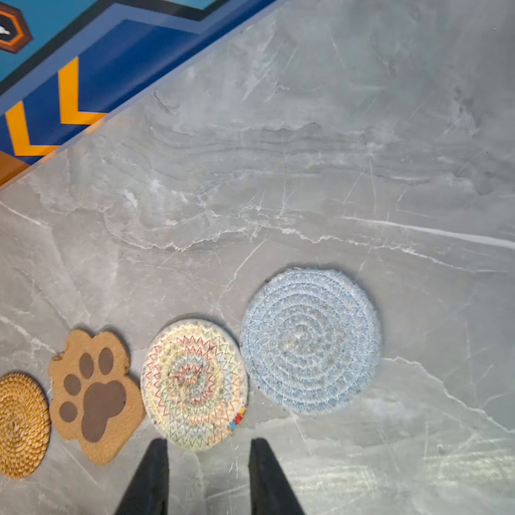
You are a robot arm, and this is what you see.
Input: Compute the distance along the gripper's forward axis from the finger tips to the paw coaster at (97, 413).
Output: 16.5 centimeters
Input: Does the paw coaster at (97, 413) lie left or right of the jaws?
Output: Left
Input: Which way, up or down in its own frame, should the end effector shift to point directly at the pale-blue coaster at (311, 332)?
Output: Down
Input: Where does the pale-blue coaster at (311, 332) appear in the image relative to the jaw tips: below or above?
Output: Above
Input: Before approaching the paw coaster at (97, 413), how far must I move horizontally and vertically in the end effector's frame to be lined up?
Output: 11.4 centimeters to the left, 17.2 centimeters down
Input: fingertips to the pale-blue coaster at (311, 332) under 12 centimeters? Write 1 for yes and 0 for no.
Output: 0
